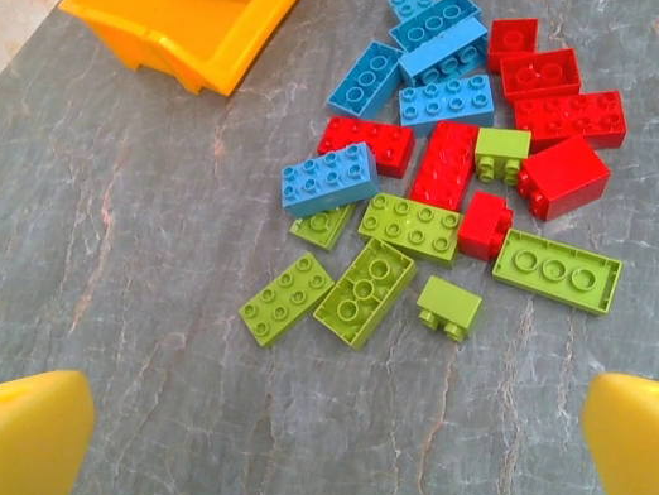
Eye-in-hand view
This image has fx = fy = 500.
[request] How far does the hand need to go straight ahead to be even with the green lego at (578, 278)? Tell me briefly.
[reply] 0.172 m or so.
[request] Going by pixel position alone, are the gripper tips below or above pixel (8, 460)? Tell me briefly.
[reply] The gripper tips appear above pixel (8, 460) in the photo.
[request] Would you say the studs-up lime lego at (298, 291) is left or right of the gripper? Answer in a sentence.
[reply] The answer is left.
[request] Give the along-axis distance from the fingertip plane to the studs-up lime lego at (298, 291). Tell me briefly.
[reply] Something like 0.202 m.
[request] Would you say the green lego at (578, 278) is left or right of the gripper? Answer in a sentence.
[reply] I'm going with right.
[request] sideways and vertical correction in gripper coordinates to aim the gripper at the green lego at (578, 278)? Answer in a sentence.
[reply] The in-plane displacement from the gripper axis to the green lego at (578, 278) amounts to 0.140 m to the right and 0.087 m down.
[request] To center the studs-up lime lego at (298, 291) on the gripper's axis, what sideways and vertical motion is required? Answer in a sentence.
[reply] Go 0.025 m to the left and 0.118 m down.
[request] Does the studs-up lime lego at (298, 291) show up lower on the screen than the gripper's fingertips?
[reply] No.
